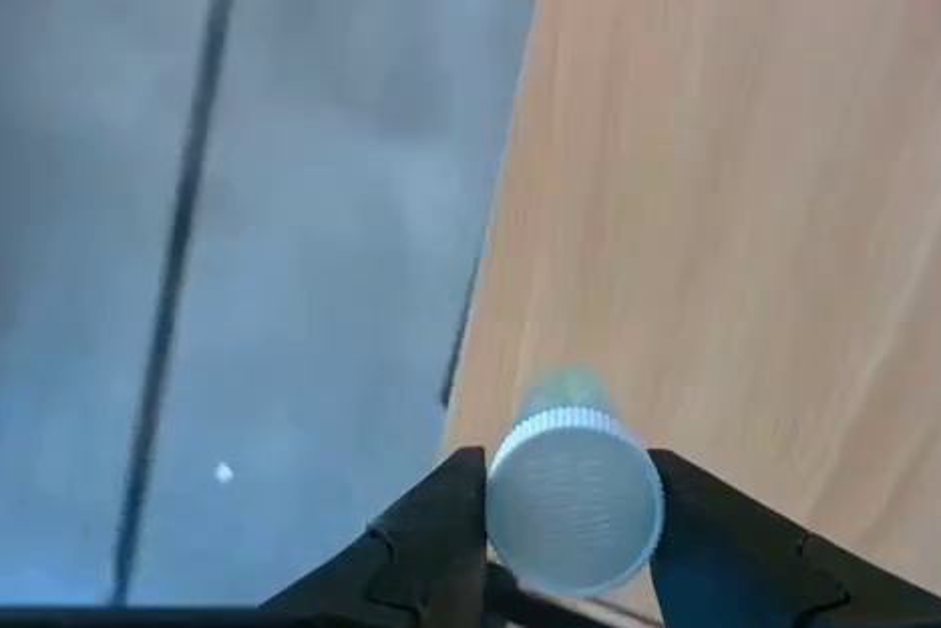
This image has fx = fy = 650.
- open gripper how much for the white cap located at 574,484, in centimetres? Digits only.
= 2.4
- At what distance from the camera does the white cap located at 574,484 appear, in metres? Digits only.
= 0.089
